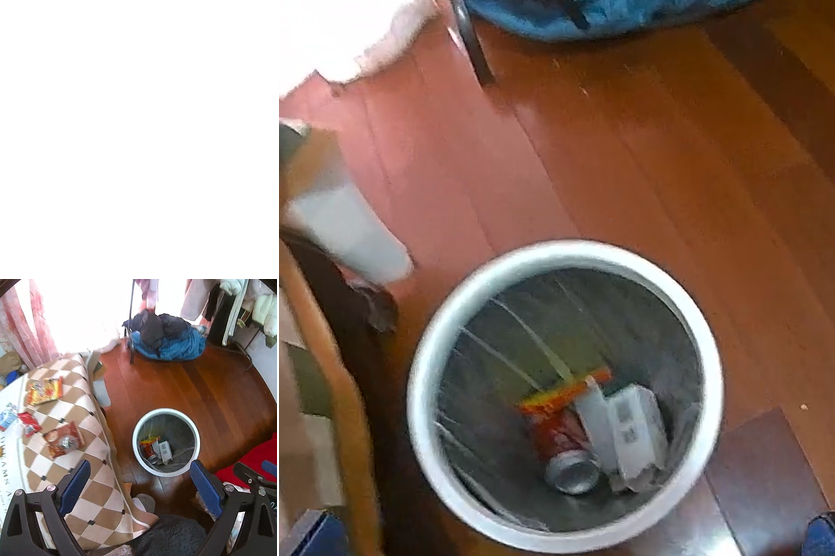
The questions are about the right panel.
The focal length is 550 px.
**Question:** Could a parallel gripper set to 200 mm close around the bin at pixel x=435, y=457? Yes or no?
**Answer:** no

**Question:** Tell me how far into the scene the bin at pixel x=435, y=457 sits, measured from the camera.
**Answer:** roughly 429 mm

